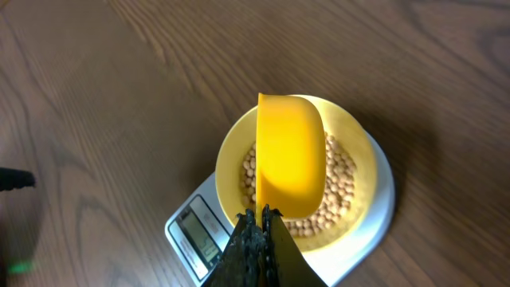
The distance between the camera and the bowl seen at [343, 127] comes out to 0.191 meters.
Measured along its longest side, the yellow spoon seen at [291, 147] is about 0.053 meters.
Relative to the camera, the yellow spoon seen at [291, 147] sits at a depth of 0.103 meters.
